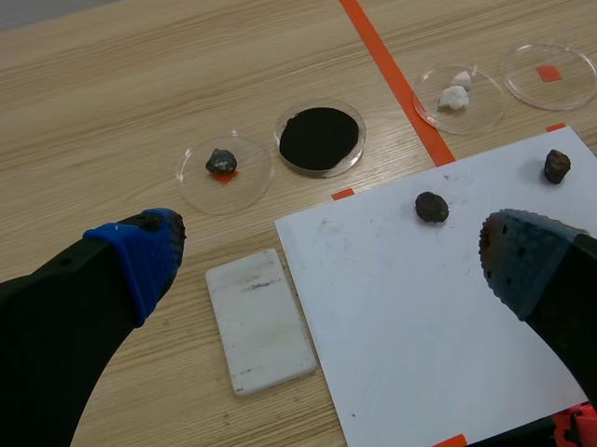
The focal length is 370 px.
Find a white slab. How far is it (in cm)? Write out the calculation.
Position in the image: (259, 318)
Edges: (234, 261), (278, 383)
Span in pixels = √((278 − 234)² + (383 − 261)²) = 130 px
Real span ≈ 10.2 cm
Distance = focal length × real span ÷ span in pixels = 370 × 10.2 ÷ 130 = 29.0 cm
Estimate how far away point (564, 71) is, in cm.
38.1
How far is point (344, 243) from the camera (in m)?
0.317
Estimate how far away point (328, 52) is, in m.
0.420
